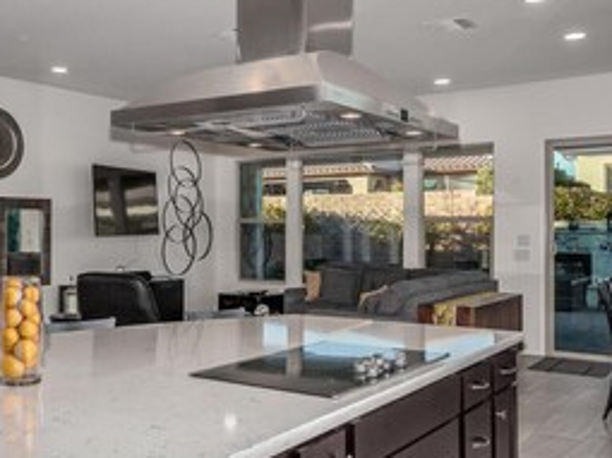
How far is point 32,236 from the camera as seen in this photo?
7181mm

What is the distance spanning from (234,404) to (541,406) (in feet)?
14.4

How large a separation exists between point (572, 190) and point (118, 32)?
469 centimetres

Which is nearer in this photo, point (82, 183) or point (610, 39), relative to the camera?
point (610, 39)

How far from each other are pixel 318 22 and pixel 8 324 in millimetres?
1252

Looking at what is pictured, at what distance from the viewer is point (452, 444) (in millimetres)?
2539

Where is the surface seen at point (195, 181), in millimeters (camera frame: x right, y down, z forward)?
(-1357, -578, 9013)

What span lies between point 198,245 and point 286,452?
318 inches

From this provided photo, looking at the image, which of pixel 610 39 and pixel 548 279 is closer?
pixel 610 39

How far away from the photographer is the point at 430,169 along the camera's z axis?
872 cm

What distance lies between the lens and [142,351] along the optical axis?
2.49 metres

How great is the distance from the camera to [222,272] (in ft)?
32.8

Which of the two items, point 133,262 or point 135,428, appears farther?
point 133,262

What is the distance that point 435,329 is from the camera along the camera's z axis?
3387 millimetres

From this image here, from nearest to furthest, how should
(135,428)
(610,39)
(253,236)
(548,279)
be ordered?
1. (135,428)
2. (610,39)
3. (548,279)
4. (253,236)

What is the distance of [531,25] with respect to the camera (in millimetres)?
5735

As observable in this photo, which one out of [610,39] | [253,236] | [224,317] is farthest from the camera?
[253,236]

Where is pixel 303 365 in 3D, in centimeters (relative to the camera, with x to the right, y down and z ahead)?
(-2, 41, 229)

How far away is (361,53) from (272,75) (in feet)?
14.5

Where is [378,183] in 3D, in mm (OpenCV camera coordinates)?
(782, -534, 9160)

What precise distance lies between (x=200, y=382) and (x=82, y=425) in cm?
51

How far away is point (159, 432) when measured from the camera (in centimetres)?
150

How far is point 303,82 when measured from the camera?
1975 mm
